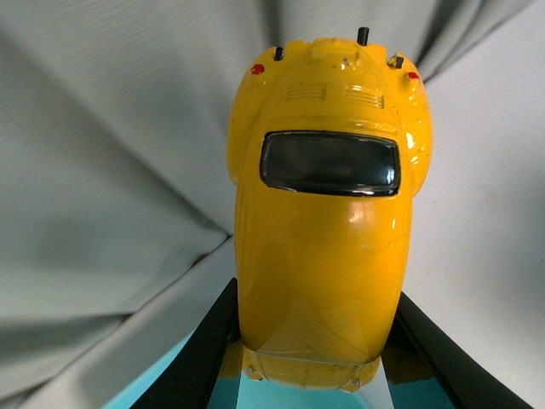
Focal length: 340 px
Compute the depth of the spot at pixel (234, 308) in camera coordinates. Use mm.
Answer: 79 millimeters
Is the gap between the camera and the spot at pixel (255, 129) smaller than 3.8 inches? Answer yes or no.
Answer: Yes
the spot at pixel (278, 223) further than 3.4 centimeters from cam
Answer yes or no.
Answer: Yes
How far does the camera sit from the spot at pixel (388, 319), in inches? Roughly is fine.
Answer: 3 inches
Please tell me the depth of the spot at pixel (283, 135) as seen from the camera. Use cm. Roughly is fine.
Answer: 7 centimeters
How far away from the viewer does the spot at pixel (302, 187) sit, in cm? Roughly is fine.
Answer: 7 centimeters
